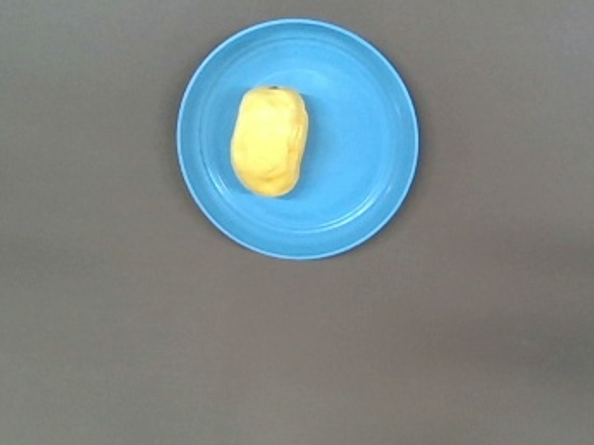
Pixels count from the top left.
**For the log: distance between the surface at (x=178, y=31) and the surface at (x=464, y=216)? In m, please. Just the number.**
0.287

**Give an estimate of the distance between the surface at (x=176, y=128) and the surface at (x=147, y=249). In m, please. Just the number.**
0.120

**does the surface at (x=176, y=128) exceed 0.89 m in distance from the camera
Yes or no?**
No.

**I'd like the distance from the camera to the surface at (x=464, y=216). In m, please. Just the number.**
0.577

